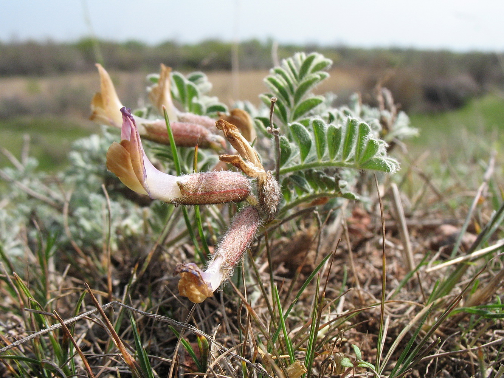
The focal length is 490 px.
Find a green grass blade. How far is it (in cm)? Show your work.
Position in the image: (179, 172)
Edges: (164, 108), (202, 259)
Size in pixels = sqrt((202 - 164)^2 + (259 - 108)^2) = 156 px
Actual size ≈ 2.8 cm
Depth = focal length * actual size / size in pixels = 490 * 2.8 / 156 = 8.8 cm
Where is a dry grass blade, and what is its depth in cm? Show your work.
Position in the image: (383, 279)
Edges: (375, 174), (378, 368)
Size in pixels = sqrt((378 - 375)^2 + (368 - 174)^2) = 194 px
Actual size ≈ 3.0 cm
Depth = focal length * actual size / size in pixels = 490 * 3.0 / 194 = 7.6 cm
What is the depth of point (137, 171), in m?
0.07
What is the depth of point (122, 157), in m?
0.07
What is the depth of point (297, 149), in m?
0.09
